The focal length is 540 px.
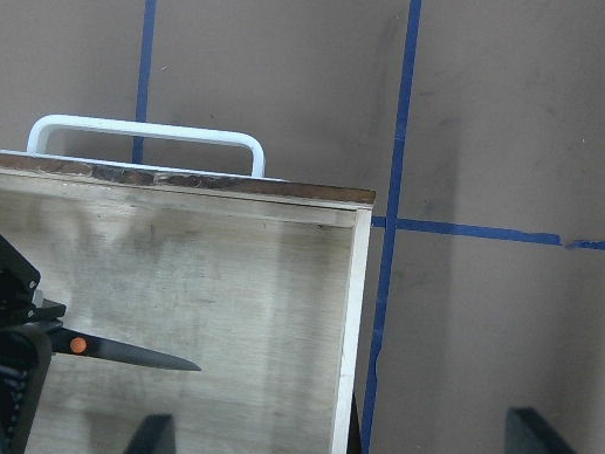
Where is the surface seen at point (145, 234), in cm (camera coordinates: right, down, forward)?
(-11.9, 0.6, 41.1)

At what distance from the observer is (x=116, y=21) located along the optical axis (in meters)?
0.508

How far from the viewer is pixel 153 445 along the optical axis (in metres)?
0.127

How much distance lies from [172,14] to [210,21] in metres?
0.036

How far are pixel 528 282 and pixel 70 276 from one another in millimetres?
398

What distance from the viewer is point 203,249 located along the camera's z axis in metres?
0.409

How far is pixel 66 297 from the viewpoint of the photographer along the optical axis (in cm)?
41.2

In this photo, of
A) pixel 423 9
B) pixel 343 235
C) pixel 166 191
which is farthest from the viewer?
pixel 423 9

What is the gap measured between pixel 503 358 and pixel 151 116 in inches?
15.93

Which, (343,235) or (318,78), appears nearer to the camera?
(343,235)

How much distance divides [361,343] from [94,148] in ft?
1.043

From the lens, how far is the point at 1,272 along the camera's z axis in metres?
0.307

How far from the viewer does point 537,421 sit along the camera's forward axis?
13.5 centimetres

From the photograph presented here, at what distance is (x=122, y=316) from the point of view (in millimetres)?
410

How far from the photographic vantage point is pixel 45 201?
41.4 centimetres

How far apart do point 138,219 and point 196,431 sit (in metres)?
0.165

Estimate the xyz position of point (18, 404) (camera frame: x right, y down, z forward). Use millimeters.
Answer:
(-126, 79, 240)

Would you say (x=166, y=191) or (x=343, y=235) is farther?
(x=343, y=235)

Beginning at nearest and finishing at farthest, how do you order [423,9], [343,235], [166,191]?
[166,191] → [343,235] → [423,9]

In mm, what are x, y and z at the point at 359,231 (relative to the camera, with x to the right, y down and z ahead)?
(38, 3, 360)

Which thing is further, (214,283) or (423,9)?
(423,9)

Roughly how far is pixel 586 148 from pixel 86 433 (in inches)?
19.17

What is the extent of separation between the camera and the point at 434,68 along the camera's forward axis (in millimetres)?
494
